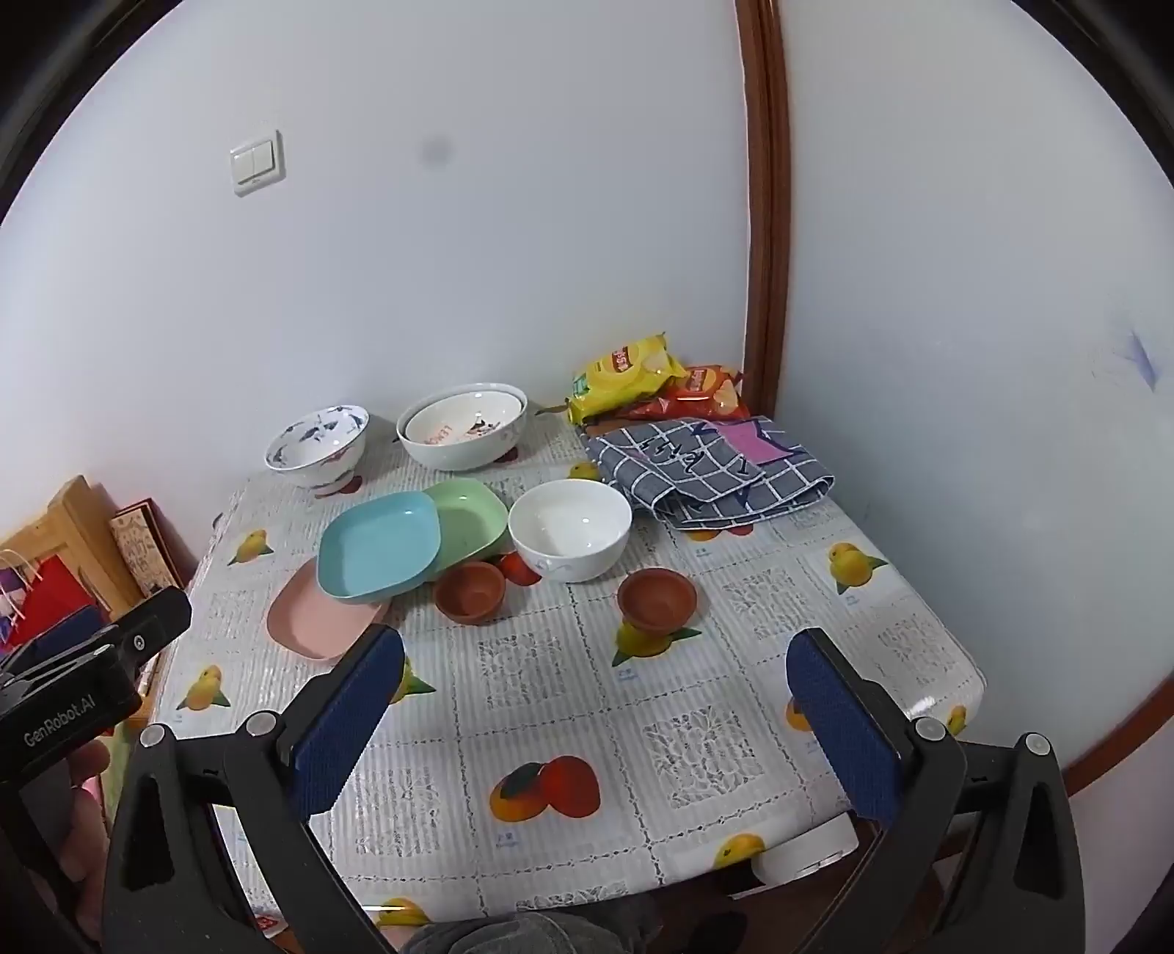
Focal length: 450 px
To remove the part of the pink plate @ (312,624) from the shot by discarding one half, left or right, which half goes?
left
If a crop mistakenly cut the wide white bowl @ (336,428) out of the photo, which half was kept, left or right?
right
